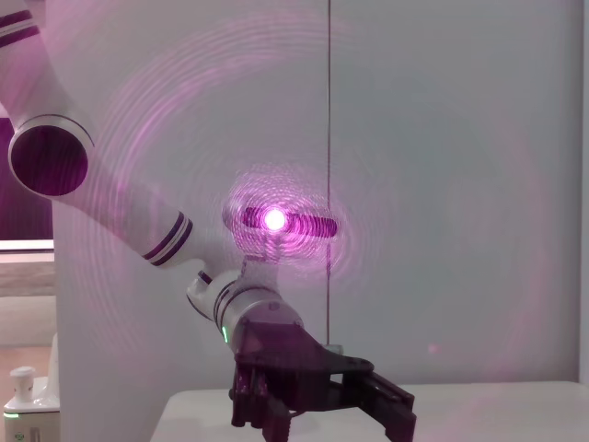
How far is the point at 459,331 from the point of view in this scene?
78.9cm

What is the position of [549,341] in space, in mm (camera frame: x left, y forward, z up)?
(-354, 799, -167)

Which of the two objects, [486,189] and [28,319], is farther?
[28,319]

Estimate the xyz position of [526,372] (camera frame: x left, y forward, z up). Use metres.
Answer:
(-0.322, 0.800, -0.212)

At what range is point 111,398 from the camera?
765 mm

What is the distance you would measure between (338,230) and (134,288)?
28.5cm

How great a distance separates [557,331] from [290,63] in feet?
1.733

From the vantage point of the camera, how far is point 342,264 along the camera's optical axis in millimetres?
769

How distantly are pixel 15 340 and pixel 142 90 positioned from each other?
9.773ft

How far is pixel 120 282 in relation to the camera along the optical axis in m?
0.750

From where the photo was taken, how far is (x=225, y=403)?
0.697 metres

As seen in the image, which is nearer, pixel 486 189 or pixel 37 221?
pixel 486 189

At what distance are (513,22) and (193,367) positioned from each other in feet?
2.095

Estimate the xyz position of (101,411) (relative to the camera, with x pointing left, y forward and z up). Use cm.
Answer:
(27.1, 76.7, -25.6)

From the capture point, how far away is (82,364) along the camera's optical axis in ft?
2.489

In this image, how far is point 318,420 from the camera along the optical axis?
650mm

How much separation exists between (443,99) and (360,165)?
0.467ft

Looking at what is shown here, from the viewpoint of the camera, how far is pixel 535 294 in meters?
0.793

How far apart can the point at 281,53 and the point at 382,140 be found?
0.176 m

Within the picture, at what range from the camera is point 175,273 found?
0.752 metres

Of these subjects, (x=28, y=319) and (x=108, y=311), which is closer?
(x=108, y=311)
